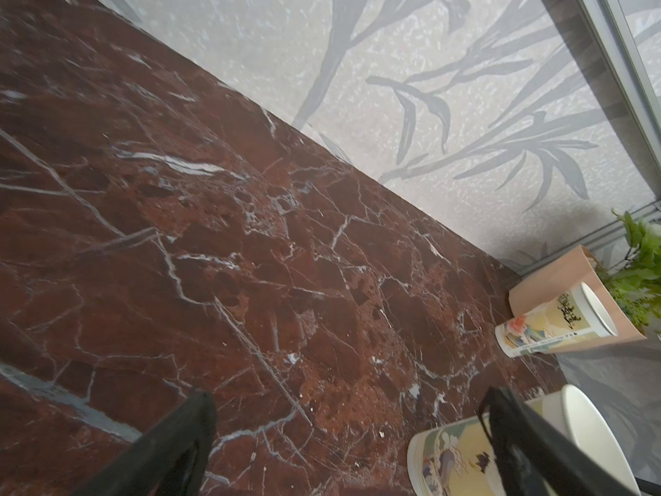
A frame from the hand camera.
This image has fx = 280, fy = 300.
the surface at column 268, row 478 → the surface at column 348, row 420 length (centimeters) = 8.9
more distant of the surface at column 575, row 17 / the surface at column 268, row 478 = surface at column 575, row 17
camera-to-surface at column 348, row 420 distance (centimeters) = 27.9
the surface at column 602, row 430 z distance from camera (centimeters) = 20.7
the surface at column 79, row 389 distance from lens (centimeters) = 19.0
